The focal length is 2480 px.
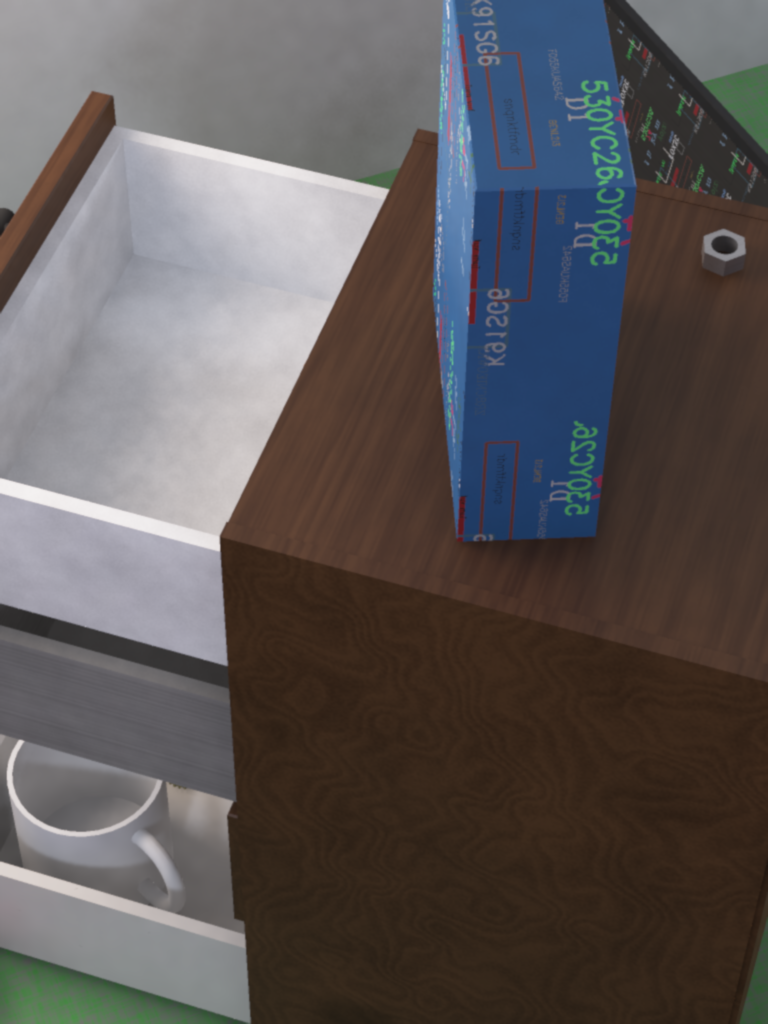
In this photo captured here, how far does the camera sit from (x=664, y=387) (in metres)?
1.126

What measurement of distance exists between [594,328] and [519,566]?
132 millimetres

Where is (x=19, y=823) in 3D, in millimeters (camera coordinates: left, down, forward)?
(209, 179, 1422)

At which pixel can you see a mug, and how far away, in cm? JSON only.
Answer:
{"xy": [93, 806], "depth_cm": 151.6}

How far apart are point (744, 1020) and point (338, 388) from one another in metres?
0.530

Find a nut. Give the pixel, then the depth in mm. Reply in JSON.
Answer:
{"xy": [725, 245], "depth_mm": 1180}

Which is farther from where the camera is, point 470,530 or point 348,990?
point 348,990

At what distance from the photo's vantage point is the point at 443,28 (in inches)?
40.75

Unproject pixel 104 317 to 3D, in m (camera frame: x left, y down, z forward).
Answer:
(0.148, -0.103, 1.308)

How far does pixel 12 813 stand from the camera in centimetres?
150.4

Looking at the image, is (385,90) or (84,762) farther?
(385,90)

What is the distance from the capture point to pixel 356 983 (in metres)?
1.322

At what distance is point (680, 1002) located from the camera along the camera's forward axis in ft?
4.032

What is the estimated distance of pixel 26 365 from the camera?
1.223 meters

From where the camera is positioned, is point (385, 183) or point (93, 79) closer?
point (93, 79)

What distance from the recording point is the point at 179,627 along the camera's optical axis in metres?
1.155

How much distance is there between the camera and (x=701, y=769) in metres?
1.079

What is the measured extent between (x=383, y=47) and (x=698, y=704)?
2.920 feet

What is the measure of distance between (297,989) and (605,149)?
59.3 cm
